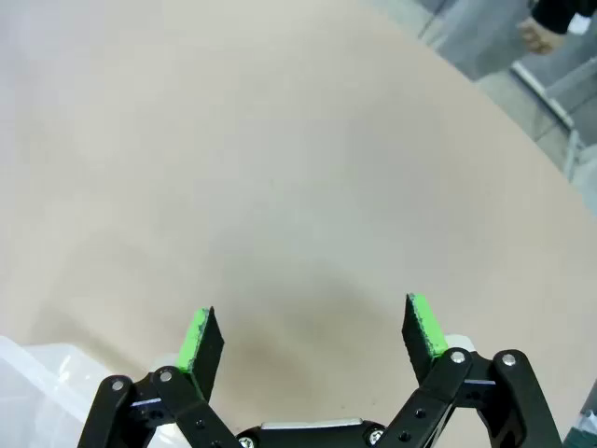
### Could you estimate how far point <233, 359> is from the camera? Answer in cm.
23.3 cm

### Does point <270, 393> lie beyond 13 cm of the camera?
Yes

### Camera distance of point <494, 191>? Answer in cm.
27.3 cm

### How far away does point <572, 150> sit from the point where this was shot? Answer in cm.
129.7 cm

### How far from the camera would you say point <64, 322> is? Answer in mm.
218 mm

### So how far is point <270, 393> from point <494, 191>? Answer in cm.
25.7 cm

